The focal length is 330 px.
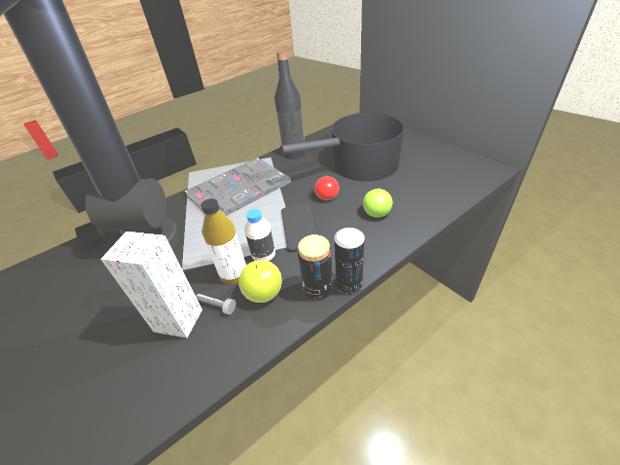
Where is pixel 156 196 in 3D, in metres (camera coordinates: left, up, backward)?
(0.339, 0.081, -0.738)

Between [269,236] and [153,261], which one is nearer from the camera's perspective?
[153,261]

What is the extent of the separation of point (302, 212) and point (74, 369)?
55.3 cm

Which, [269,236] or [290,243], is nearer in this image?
[269,236]

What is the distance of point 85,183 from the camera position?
1.922m

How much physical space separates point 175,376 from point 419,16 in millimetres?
1072

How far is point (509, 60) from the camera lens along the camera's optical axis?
0.819 m

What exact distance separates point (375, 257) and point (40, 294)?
728 mm

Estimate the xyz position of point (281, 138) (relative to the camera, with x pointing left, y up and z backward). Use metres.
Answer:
(0.087, 0.290, -1.032)

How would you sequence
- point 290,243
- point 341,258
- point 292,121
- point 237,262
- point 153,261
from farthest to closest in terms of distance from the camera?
point 292,121, point 290,243, point 237,262, point 341,258, point 153,261

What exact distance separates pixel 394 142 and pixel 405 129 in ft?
1.027

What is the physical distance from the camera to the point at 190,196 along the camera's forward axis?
37.03 inches

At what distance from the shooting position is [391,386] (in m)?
1.106

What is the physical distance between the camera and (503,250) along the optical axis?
1.508 meters

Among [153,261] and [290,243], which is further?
[290,243]

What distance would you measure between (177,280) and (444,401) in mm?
933

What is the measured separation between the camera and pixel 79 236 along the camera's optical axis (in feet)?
2.577

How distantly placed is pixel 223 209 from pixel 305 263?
1.227 ft

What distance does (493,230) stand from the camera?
1.080 m

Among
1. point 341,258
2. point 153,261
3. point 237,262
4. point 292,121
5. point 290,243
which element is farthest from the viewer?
point 292,121

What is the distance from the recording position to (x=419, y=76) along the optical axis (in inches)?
40.57

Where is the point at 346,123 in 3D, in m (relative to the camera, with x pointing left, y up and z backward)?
(-0.108, 0.330, -1.010)

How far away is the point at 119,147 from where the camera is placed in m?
0.643
